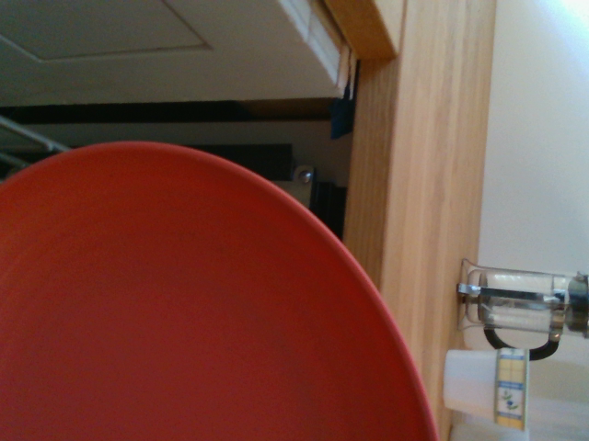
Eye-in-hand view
Which one is more in the foreground, the point at (502, 68) or the point at (246, 86)?

The point at (246, 86).

Estimate the distance between the camera and the point at (563, 70). Measure in m. A rough figure will do.

0.97 metres.

Tell me the distance between the point at (418, 14) and the point at (144, 107). Measure in m. A rough figure will do.

0.22 metres.

Which is closer to the camera if you compare the point at (418, 14) and the point at (212, 52)?

The point at (212, 52).

Of the point at (144, 107) and the point at (272, 73), which one is farther from the camera?

The point at (144, 107).

How far is the point at (502, 68) away from the point at (246, 86) (m)? A rough figure will do.

0.80 metres.

